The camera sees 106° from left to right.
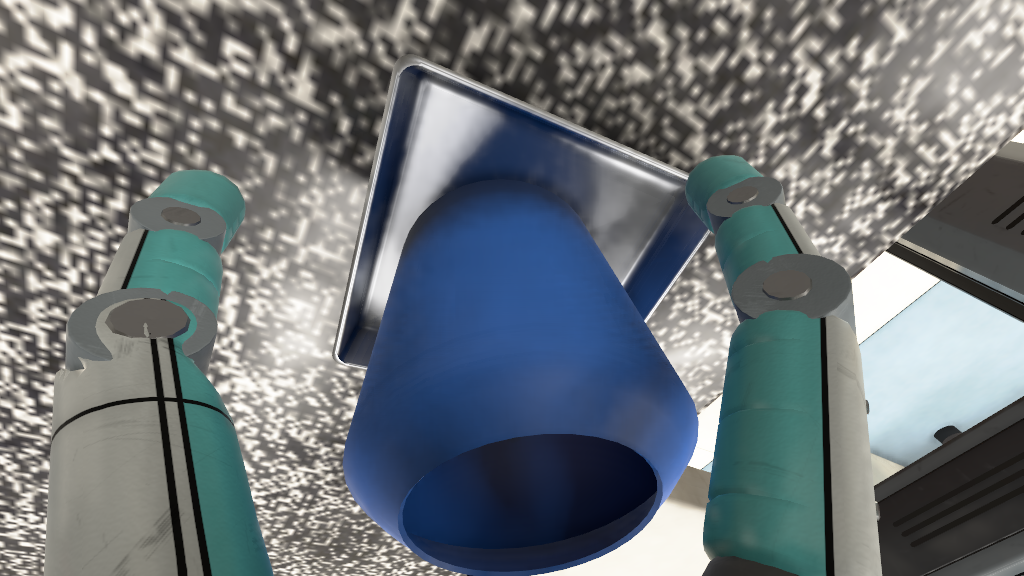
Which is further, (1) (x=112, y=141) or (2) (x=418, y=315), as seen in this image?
(1) (x=112, y=141)

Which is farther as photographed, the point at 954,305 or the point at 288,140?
the point at 954,305

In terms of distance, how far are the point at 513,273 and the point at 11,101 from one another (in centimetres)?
18.4

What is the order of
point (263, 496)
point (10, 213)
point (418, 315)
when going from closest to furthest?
point (418, 315)
point (10, 213)
point (263, 496)

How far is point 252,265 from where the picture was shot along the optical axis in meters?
0.173

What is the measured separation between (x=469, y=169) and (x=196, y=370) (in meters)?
0.118

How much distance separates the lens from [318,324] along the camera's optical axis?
0.194 m

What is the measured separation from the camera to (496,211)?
0.430 feet

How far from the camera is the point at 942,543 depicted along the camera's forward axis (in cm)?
31.1

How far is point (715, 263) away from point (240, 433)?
28.2 cm

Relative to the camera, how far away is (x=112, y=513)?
4.3 cm

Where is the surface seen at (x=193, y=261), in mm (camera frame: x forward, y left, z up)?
(77, 63, 5)

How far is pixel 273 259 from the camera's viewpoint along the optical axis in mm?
173

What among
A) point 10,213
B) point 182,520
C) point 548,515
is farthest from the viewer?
point 10,213

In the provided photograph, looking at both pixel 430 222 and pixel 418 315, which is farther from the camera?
pixel 430 222

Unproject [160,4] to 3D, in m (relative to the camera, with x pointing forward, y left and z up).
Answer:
(0.123, 0.110, 0.089)

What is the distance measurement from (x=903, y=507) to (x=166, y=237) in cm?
52.2

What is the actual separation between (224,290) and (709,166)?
0.663ft

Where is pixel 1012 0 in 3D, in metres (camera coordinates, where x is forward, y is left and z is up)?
(0.146, -0.187, 0.107)

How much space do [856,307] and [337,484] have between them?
73.21 inches

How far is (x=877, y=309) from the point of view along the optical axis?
1.489 meters

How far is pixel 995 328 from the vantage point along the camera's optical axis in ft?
5.270

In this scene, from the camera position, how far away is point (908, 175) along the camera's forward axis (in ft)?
0.595
